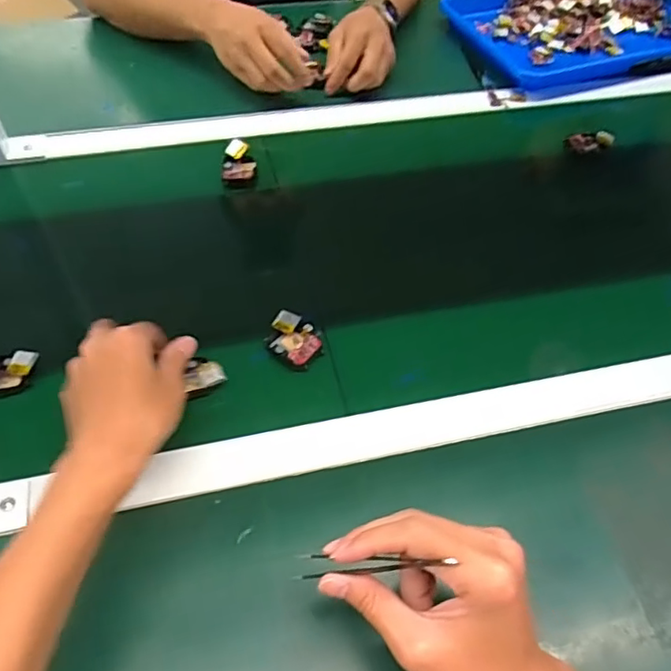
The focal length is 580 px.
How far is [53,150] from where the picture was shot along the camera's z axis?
0.67 metres

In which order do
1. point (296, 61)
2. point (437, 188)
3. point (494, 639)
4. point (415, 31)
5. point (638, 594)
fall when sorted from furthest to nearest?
point (437, 188) > point (415, 31) > point (296, 61) > point (638, 594) > point (494, 639)

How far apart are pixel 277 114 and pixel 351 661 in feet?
2.11

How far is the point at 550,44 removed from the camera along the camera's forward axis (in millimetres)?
845

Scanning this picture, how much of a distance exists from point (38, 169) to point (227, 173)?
0.21m

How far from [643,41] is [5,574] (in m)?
0.99

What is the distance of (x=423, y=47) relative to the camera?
949 millimetres

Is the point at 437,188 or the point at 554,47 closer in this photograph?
the point at 554,47

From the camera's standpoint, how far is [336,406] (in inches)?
19.55

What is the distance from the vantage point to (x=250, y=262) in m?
1.40

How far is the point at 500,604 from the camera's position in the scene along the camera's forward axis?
0.28 m

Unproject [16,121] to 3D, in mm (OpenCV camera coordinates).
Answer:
(-441, -293, 814)

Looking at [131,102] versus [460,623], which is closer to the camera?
[460,623]

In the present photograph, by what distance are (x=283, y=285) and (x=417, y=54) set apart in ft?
1.97

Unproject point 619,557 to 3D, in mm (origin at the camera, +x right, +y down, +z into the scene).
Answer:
(202, 159, 407)

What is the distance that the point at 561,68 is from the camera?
0.79 m

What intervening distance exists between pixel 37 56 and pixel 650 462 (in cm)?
88.0

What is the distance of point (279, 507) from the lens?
0.41 metres

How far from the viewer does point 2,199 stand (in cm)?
63.9

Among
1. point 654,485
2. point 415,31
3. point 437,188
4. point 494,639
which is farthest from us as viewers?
point 437,188

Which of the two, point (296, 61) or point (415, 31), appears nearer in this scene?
point (296, 61)

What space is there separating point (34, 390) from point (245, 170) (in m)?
0.32

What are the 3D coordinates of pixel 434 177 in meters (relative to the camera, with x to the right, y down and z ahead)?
(0.215, -0.344, 1.304)
